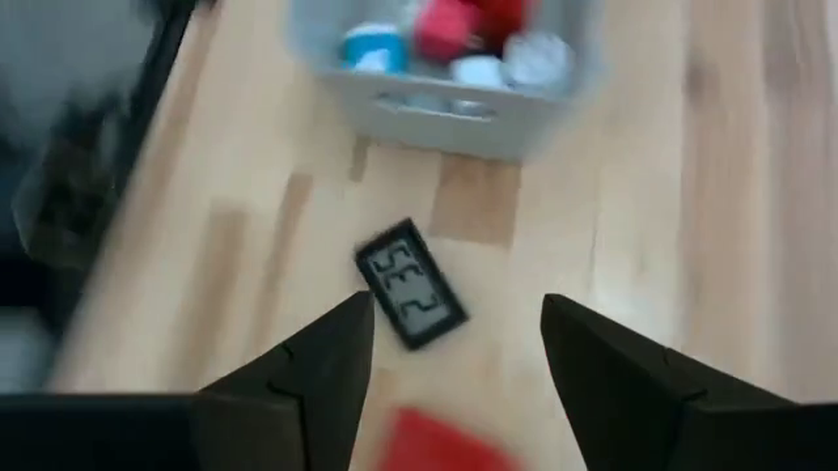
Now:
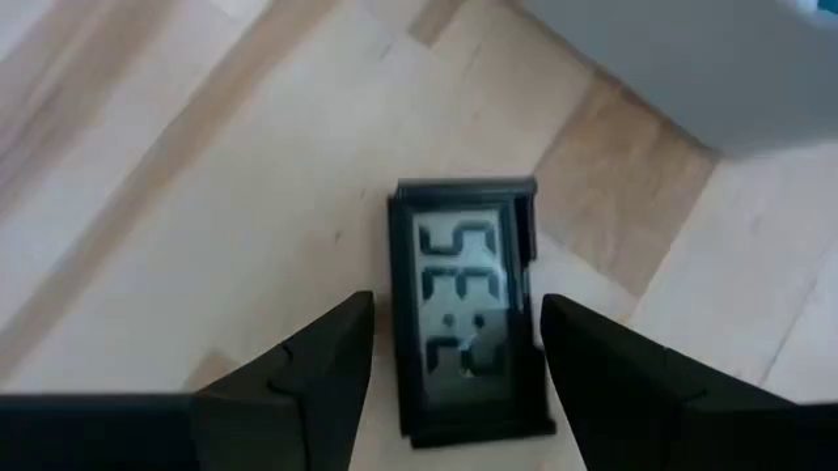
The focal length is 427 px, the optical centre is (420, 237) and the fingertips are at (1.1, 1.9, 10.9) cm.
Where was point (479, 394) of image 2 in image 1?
[434, 318]
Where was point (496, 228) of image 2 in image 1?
[406, 245]
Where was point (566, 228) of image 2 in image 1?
[459, 231]
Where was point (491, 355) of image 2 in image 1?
[430, 300]
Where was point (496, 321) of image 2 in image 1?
[425, 284]
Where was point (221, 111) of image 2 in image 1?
[286, 257]
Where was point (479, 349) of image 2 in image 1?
[423, 300]
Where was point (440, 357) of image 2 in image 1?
[407, 310]
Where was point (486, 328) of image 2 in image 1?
[422, 289]
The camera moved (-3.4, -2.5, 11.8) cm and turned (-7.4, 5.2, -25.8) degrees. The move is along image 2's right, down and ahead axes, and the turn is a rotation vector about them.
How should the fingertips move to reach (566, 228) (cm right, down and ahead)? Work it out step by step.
Same point in image 1: (459, 231)
Lens distortion: small
Without the rotation = (459, 231) rotated by (7.4, -5.2, 25.8) degrees = (433, 187)
Parallax in x = 433 - 566 = -133 px
Pixels from centre = 433 - 420 = 13 px
Depth = (focal length · move right - pixels from centre · move ahead) / parallax = (427 · (-3.4) - 13 · 11.8) / (-133) = (-1451.8 - 153.4) / (-133) = -1605.2 / (-133) = 12.1 cm
Right of the camera = (x - centre x) · depth / focal length = (566 - 420) · 12.1 / 427 = 4.1 cm
Down from the camera = (y - centre y) · depth / focal length = (228 - 237) · 12.1 / 427 = -0.3 cm
From the fingertips = (right, down, depth) - fingertips = (4.1, -0.3, 12.1) - (1.1, 1.9, 10.9) = (3.0, -2.2, 1.2) cm
Is that point where the fingertips would close? no
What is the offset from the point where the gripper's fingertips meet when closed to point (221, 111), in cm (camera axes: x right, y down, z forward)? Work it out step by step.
Same point in image 1: (286, 257)
Lens distortion: small
Without the rotation = (286, 257) rotated by (7.4, -5.2, 25.8) degrees = (259, 131)
Parallax in x = 259 - 221 = 38 px
Pixels from centre = 259 - 420 = -161 px
Depth = (focal length · move right - pixels from centre · move ahead) / parallax = (427 · (-3.4) - (-161) · 11.8) / 38 = (-1451.8 - (-1899.8)) / 38 = 448 / 38 = 11.8 cm
Right of the camera = (x - centre x) · depth / focal length = (221 - 420) · 11.8 / 427 = -5.5 cm
Down from the camera = (y - centre y) · depth / focal length = (111 - 237) · 11.8 / 427 = -3.5 cm
From the fingertips = (right, down, depth) - fingertips = (-5.5, -3.5, 11.8) - (1.1, 1.9, 10.9) = (-6.6, -5.4, 0.9) cm
Is that point where the fingertips would close? no
